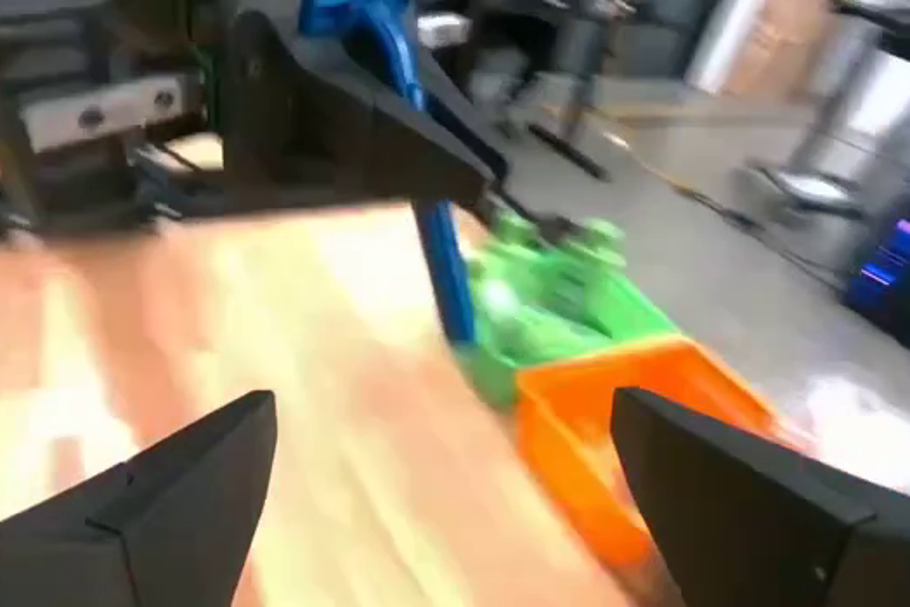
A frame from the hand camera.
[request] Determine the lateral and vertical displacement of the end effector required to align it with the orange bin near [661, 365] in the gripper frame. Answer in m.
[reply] right 0.175, down 0.121
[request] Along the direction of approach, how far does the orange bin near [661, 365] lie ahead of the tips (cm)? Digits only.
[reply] 26.7
